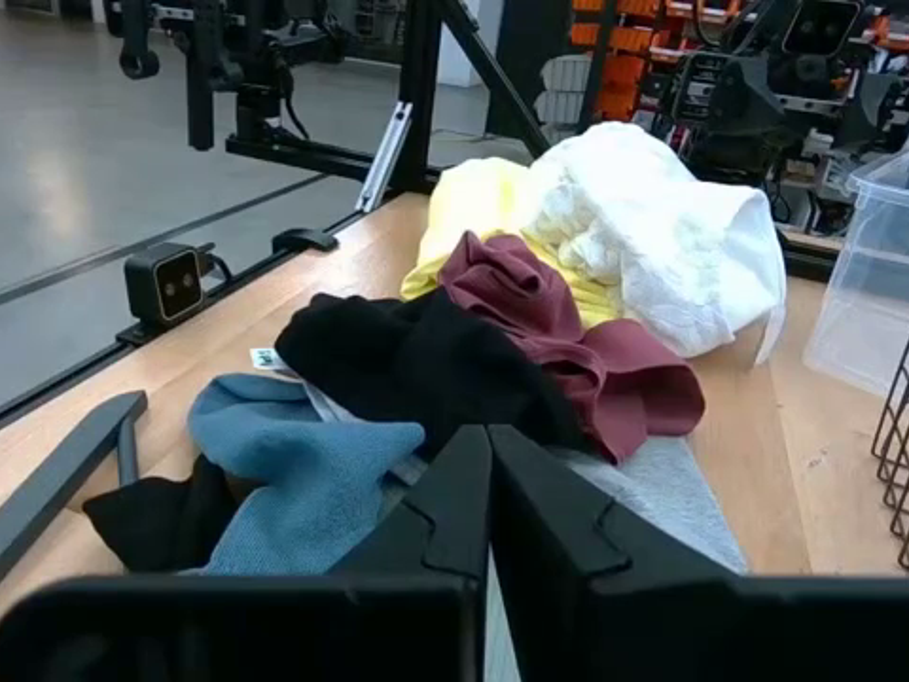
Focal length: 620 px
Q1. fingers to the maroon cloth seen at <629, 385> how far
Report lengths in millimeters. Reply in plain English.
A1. Distance from the claw tips to the maroon cloth seen at <629, 385> is estimated at 284 millimeters.

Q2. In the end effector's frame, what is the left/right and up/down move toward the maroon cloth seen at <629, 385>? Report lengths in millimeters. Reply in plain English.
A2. The sideways and vertical offset from the gripper's axis to the maroon cloth seen at <629, 385> is 114 millimeters to the right and 97 millimeters down.

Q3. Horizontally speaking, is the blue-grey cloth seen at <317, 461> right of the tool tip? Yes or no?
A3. No.

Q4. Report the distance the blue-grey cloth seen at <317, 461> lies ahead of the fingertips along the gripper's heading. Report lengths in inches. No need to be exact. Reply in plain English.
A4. For the fingertips to be even with the blue-grey cloth seen at <317, 461>, the arm must advance 5 inches.

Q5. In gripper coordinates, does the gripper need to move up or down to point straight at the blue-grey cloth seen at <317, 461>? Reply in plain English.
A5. In the gripper's frame, the vertical direction toward the blue-grey cloth seen at <317, 461> is down.

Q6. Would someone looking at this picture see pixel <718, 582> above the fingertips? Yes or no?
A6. No.

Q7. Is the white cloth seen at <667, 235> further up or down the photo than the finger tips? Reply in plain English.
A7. The white cloth seen at <667, 235> is further up in the photo.

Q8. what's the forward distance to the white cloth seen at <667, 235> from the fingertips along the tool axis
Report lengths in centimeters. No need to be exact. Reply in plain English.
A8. Measured along the approach axis, the fingertips are short of the white cloth seen at <667, 235> by 36 centimeters.

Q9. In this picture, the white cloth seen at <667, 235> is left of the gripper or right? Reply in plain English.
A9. Relative to my fingers, the white cloth seen at <667, 235> is on my right.

